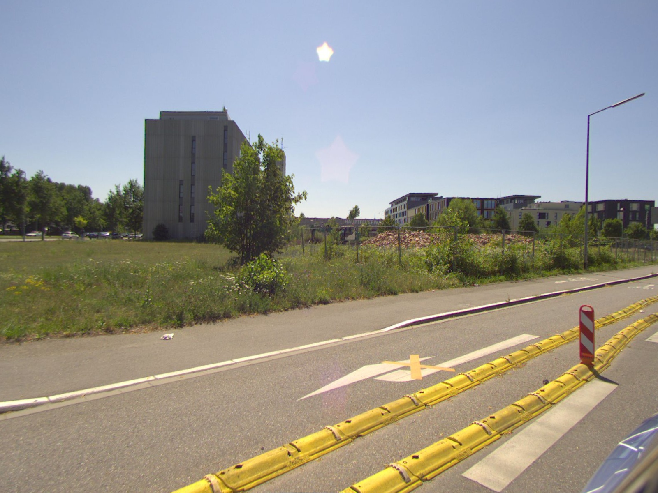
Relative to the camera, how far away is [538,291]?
1276cm

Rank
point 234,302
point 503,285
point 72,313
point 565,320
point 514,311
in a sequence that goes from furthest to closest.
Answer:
point 503,285 → point 514,311 → point 565,320 → point 234,302 → point 72,313

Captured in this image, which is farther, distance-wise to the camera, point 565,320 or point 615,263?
point 615,263

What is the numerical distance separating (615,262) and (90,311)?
101 ft

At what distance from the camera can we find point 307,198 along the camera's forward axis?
16.6 metres

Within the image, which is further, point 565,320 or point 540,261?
point 540,261

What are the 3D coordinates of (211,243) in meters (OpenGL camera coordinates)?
(-4.60, 0.11, -15.75)

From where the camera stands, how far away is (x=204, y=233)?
51.4 ft

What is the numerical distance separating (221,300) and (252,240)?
8.65 metres

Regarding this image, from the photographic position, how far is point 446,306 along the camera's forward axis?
367 inches

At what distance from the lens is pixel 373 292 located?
34.0 ft

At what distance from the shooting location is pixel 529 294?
11974 mm

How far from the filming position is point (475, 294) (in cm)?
1155

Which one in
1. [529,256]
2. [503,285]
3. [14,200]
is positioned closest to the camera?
[503,285]

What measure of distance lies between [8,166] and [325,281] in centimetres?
5656

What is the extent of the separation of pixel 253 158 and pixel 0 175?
167 ft

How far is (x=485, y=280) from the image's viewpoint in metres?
14.8

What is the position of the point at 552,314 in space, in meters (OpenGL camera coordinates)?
(4.87, -1.42, -9.27)

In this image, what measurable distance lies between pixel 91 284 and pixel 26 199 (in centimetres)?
5390

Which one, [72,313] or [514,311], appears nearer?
[72,313]

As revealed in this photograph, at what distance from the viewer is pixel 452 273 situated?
14.1 m

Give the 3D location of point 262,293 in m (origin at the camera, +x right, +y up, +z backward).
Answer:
(-1.43, -0.96, -8.70)

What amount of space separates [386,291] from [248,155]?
823 centimetres
